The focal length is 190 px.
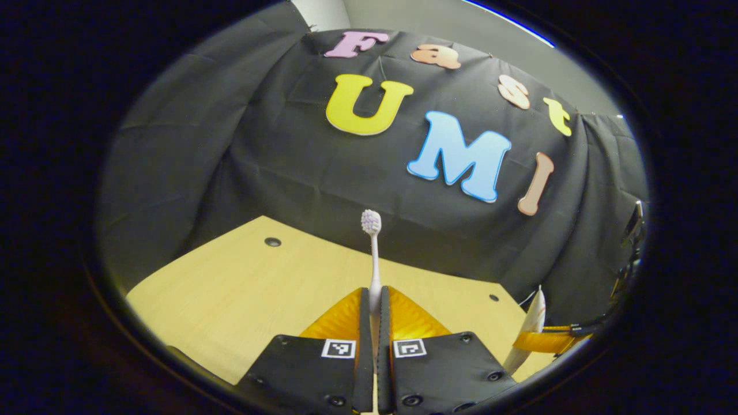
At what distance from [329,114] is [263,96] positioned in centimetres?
37.6

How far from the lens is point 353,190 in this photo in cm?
65.0

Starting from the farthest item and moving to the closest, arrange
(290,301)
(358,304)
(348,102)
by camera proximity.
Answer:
(348,102) > (290,301) > (358,304)

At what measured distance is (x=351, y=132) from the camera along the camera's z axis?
1.973 ft

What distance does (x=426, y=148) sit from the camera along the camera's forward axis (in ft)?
1.952

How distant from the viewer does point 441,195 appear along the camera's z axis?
62.5 cm

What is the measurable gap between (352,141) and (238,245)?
1.766 ft

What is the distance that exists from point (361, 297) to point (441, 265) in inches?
26.75

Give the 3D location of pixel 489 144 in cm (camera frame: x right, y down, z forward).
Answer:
(45.7, -30.2, 55.4)

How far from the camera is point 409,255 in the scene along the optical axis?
2.289 feet

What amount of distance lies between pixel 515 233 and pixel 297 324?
85.4 centimetres

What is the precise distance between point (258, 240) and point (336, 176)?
0.369 metres

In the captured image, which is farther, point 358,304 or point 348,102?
point 348,102

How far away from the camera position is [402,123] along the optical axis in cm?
57.8

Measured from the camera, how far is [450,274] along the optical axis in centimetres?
71.4

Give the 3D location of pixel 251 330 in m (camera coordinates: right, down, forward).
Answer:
(-0.216, 0.239, 0.212)

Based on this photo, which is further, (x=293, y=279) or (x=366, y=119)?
(x=366, y=119)

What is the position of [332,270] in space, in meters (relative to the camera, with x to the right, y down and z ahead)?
(-0.112, 0.188, 0.512)

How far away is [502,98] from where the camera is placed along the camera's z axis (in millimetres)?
488

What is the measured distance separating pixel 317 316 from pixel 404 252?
1.488 ft

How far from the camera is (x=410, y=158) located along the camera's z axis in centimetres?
60.6

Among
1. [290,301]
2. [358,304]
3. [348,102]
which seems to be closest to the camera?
[358,304]
